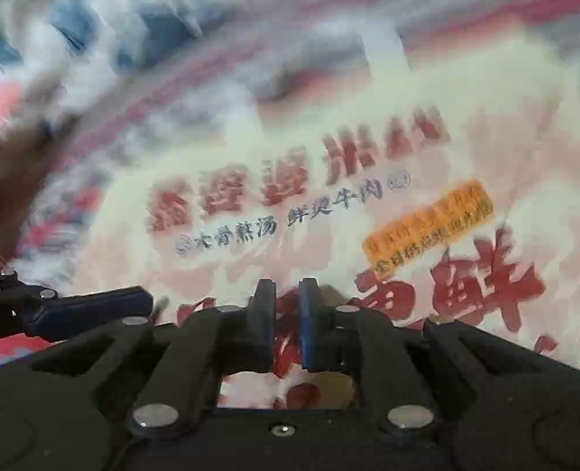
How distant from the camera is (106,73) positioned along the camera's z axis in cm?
58.3

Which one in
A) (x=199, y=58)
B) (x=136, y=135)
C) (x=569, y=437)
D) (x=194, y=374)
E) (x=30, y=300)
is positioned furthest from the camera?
(x=199, y=58)

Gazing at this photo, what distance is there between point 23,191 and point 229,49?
0.398 metres

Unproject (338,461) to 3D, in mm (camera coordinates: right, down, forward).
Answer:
(6, 29, 50)

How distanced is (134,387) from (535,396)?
0.227 feet

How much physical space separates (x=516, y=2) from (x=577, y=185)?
17.5cm

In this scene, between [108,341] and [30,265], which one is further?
[30,265]

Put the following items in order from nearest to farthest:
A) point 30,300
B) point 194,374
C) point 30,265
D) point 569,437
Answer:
point 569,437 → point 194,374 → point 30,300 → point 30,265

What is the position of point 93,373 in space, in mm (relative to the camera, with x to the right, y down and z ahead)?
(-34, 25, 67)

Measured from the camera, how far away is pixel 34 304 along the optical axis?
15.0 cm

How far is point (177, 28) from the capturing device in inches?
22.33

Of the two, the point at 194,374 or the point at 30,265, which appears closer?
the point at 194,374

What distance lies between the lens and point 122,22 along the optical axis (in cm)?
56.0

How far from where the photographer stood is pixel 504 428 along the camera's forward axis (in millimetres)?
51

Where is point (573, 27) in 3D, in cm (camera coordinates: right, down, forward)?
(16.8, -11.7, 19.0)

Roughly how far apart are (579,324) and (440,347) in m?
0.075

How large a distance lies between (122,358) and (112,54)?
626 mm

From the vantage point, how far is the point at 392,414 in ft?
0.190

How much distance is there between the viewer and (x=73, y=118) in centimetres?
63.3

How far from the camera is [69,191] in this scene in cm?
44.6

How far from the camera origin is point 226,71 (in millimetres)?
413

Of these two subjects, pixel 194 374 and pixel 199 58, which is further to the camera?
pixel 199 58

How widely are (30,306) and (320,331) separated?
0.122 m
